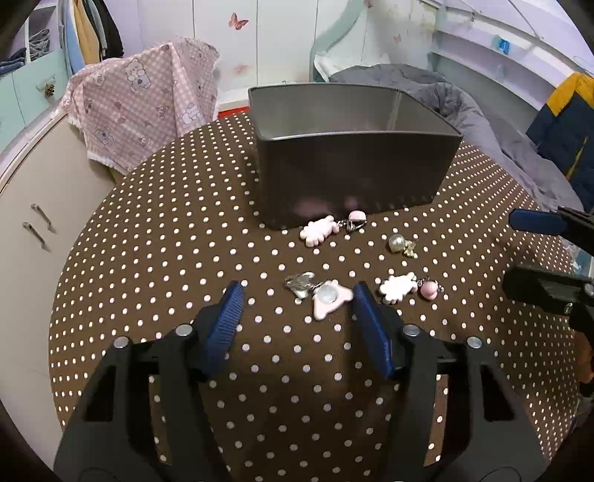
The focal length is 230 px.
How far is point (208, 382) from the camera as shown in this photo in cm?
9.0

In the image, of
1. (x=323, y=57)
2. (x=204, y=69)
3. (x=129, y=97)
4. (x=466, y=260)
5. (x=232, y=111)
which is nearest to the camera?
(x=466, y=260)

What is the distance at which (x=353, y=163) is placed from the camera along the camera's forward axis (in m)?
0.122

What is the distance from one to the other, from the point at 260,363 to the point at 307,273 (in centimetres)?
5.8

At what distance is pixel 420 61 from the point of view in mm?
1394

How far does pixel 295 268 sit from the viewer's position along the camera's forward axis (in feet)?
0.439

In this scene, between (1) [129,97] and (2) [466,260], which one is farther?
(1) [129,97]

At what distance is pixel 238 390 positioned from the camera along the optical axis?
0.089m

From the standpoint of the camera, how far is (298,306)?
0.119m

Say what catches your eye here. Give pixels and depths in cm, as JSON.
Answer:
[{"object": "grey metal box", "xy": [352, 178], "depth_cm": 13.1}, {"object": "grey quilt", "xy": [482, 122], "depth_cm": 60.0}, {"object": "pink cloud charm", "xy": [399, 287], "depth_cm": 11.9}, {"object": "brown dotted round table", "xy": [185, 240], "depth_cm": 14.4}, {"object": "pearl earring", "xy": [396, 242], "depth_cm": 13.8}, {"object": "silver butterfly", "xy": [301, 283], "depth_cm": 12.4}]

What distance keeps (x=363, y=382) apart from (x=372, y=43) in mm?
1949

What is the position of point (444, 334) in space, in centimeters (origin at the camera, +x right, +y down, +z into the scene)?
(8.6, 6.2, 10.5)

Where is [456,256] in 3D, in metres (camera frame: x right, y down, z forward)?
(0.117, 0.020, 0.140)

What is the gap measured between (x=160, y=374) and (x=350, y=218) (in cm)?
13.5

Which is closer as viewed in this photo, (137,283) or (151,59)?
(137,283)

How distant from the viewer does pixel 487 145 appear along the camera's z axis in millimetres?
541

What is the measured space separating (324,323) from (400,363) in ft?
0.187

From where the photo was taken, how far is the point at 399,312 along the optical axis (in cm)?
11.7
